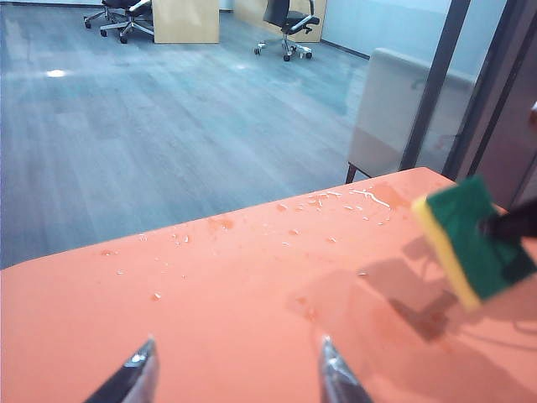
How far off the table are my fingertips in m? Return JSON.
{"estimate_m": 0.225}
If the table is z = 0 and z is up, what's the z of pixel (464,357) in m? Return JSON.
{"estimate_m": 0.000}
